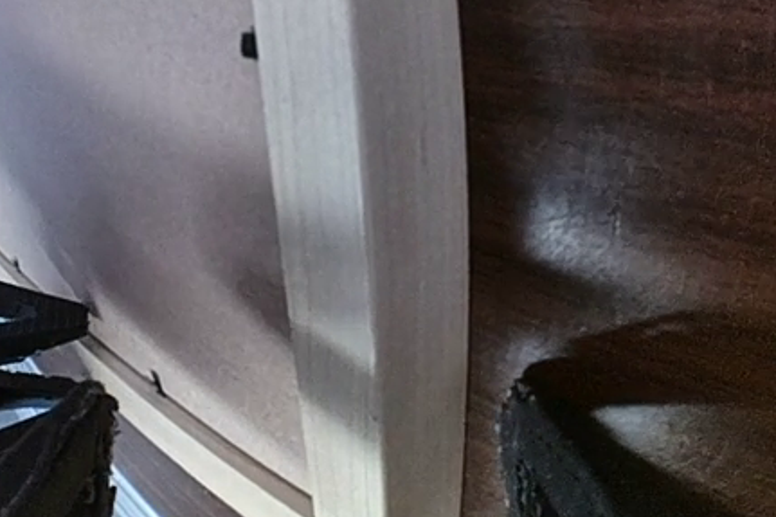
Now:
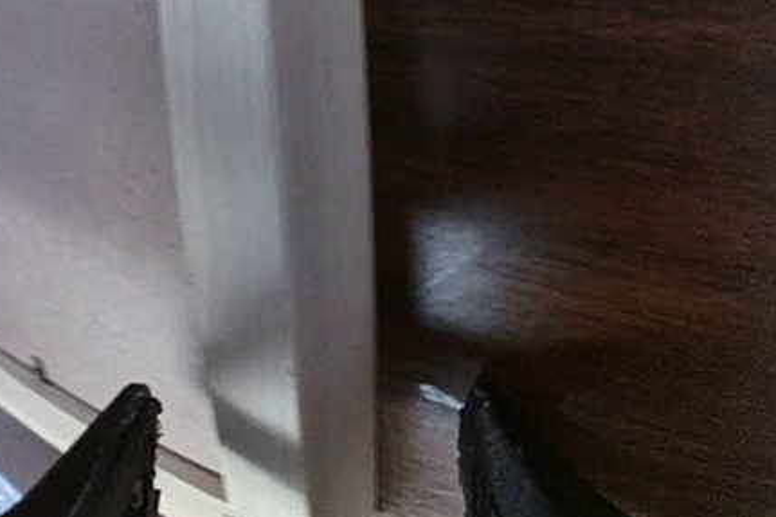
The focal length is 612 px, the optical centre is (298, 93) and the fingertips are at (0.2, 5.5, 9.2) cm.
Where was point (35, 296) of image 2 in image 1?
[153, 318]
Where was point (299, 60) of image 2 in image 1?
[393, 133]
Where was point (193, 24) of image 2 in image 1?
[291, 94]
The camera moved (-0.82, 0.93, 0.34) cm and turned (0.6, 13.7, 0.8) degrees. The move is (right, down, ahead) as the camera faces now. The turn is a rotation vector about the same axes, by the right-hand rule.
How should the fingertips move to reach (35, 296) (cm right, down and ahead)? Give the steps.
Match in image 1: (153, 318)
Lens distortion: too large to triangulate
Depth ≈ 13.9 cm
Right of the camera ≈ -6.7 cm
Down from the camera ≈ 5.1 cm
From the fingertips = (right, down, depth) - fingertips = (-6.7, 5.1, 13.9) - (0.2, 5.5, 9.2) = (-6.9, -0.4, 4.7) cm
Between the fingers? no
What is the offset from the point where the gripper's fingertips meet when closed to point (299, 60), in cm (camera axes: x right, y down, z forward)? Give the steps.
Match in image 1: (393, 133)
Lens distortion: small
Without the rotation = (393, 133) rotated by (-0.6, -13.7, -0.8) degrees = (246, 139)
Shift in y = 139 - 60 = 79 px
Pixels from centre = 139 - 93 = 46 px
Depth = (focal length × move down - pixels from centre × move ahead) / shift = (612 × 0.93 - 46 × 0.34) / 79 = (569.16 - 15.64) / 79 = 553.52 / 79 = 7.0 cm
Right of the camera = (x - centre x) × depth / focal length = (299 - 298) × 7.0 / 612 = 0.0 cm
Down from the camera = (y - centre y) × depth / focal length = (60 - 93) × 7.0 / 612 = -0.4 cm
From the fingertips = (right, down, depth) - fingertips = (0.0, -0.4, 7.0) - (0.2, 5.5, 9.2) = (-0.2, -5.9, -2.2) cm
Between the fingers? no
